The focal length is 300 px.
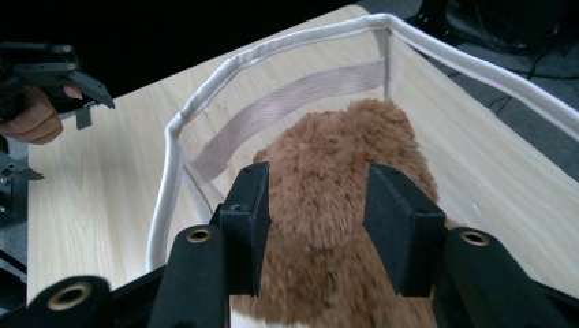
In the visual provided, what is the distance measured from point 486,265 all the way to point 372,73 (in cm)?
19.6

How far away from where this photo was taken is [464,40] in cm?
145.8

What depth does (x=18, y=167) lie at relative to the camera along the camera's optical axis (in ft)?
0.810

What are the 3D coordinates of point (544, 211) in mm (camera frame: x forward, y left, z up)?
(315, -273, -51)

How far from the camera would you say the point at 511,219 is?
31.5 centimetres

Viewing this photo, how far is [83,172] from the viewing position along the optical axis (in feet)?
1.341

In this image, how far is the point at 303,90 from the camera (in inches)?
9.80

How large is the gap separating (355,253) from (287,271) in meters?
0.041

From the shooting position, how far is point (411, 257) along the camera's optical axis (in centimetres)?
7.8

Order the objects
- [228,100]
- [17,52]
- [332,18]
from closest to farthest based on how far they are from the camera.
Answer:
[17,52] → [228,100] → [332,18]

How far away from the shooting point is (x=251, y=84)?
46.6cm

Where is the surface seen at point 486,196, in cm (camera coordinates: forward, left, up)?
(33.1, -22.2, -3.6)

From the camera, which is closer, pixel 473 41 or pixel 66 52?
pixel 66 52

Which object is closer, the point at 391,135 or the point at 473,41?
the point at 391,135

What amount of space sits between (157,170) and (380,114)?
30.5 centimetres

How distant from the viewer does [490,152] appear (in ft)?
1.180

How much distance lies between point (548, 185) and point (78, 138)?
2.039ft
